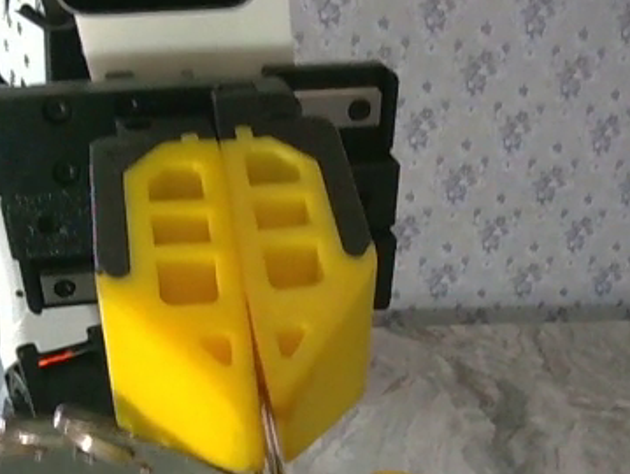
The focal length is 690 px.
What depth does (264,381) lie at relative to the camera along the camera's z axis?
0.363ft

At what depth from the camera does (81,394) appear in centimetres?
43.8

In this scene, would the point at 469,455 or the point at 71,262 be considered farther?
the point at 469,455

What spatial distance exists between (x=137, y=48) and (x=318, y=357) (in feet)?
0.304

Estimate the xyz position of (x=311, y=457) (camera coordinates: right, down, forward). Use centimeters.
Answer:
(-0.4, 19.3, 59.6)

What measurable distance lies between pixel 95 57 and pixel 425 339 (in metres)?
0.680

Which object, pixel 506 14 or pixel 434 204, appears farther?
pixel 434 204

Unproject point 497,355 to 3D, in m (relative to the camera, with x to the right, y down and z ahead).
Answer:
(0.204, 0.133, 0.779)

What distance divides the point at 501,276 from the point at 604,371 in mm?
176

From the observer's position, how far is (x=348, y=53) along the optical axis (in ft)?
2.415

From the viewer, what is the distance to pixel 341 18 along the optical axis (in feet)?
2.361

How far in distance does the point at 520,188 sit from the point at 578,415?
0.926 ft

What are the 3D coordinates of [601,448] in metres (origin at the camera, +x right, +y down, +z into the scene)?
(0.263, 0.196, 0.642)

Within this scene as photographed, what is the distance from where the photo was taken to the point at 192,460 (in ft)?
0.383

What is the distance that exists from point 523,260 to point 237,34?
781 mm

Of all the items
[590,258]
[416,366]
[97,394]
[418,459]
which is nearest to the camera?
[97,394]

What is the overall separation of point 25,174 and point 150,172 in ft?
0.135

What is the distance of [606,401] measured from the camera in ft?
2.345

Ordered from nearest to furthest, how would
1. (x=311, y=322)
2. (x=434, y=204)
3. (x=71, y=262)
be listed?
(x=311, y=322), (x=71, y=262), (x=434, y=204)

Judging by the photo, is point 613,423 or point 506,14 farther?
point 506,14

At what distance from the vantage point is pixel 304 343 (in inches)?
4.47

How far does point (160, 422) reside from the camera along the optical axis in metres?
0.116

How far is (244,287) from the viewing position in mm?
119
